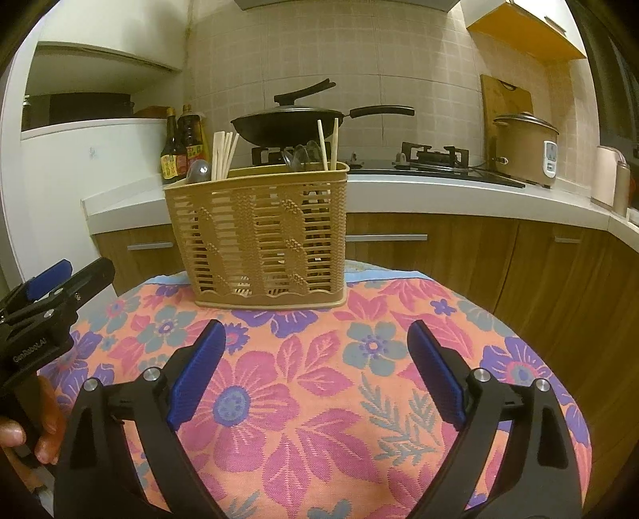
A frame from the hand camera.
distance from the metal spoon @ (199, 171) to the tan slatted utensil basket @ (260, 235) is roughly 12.4 centimetres
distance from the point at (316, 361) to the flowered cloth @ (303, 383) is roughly 2.6 centimetres
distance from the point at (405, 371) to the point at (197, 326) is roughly 21.6 centimetres
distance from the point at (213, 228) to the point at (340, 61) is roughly 89.4 centimetres
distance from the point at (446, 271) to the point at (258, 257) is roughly 36.8 centimetres
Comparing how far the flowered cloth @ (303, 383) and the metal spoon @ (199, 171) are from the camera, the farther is the metal spoon.
